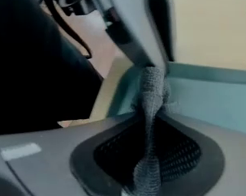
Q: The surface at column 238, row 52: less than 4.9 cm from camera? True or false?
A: False
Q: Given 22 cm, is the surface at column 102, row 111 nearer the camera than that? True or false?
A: True
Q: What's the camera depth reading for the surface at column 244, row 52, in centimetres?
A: 10.7 cm
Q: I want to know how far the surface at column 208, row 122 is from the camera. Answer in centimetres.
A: 10.6 cm
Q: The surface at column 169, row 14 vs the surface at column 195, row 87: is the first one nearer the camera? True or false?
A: True
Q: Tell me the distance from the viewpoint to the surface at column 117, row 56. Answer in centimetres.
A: 16.3 cm
